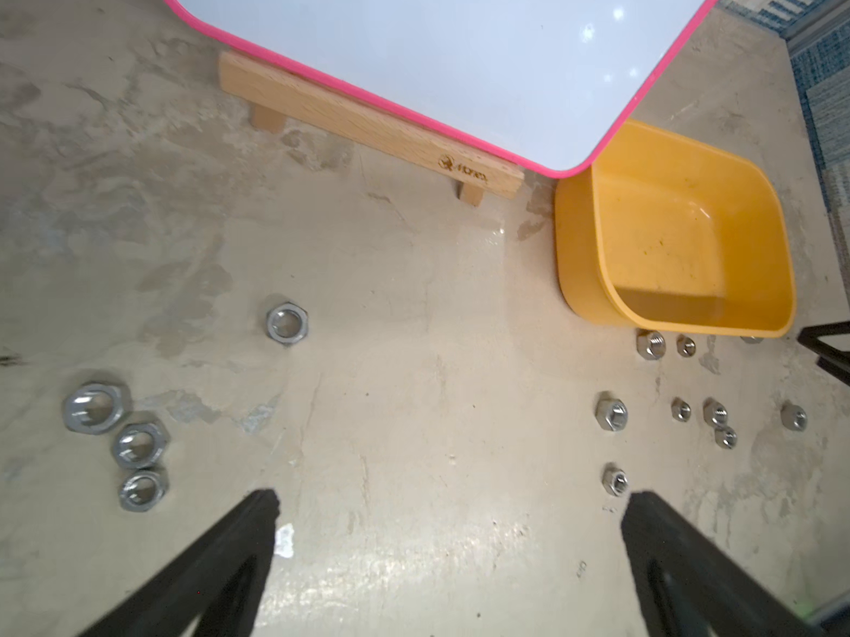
Relative to the hex nut at pixel (138, 445), is a rightward gripper move in the camera view a move toward or away from it?
Away from
If the gripper swept sideways toward the hex nut at pixel (138, 445), which of its sides, right or left, would the gripper reach last, as seen from the camera?
Left
To get the wooden stand at pixel (279, 93) more centred, should the arm rotate the camera a bit left?
Yes
